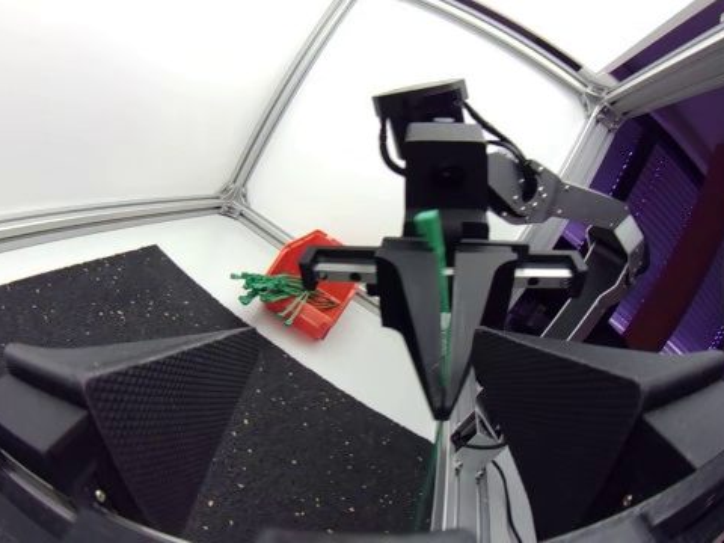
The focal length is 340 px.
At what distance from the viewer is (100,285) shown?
0.374m

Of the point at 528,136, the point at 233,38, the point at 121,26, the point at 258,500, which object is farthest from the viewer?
the point at 528,136

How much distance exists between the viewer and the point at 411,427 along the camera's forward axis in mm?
523

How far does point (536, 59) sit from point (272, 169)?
744 millimetres

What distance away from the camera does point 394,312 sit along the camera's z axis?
0.173 metres

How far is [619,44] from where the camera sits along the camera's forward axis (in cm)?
40.8

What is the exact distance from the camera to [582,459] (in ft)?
0.168

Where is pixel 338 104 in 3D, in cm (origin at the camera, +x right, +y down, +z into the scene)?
(-6.0, -41.9, 78.9)

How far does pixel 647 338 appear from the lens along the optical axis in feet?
5.916

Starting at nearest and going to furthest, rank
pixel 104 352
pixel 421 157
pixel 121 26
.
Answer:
pixel 104 352 < pixel 421 157 < pixel 121 26

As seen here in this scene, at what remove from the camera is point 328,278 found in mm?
196

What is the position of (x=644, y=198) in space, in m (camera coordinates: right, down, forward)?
(2.218, -0.522, 1.958)

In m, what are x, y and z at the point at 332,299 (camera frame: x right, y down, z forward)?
(-0.064, 0.062, 0.748)

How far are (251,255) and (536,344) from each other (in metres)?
0.746

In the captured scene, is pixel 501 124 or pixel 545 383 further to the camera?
pixel 501 124

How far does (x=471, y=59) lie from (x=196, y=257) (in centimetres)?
77.4

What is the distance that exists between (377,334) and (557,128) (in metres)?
0.663

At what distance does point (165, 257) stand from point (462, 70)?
773 mm

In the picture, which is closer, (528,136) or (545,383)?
(545,383)

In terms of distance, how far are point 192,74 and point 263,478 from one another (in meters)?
0.660

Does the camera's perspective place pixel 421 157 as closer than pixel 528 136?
Yes

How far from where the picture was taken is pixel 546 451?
0.065 m

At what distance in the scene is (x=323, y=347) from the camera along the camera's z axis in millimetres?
603
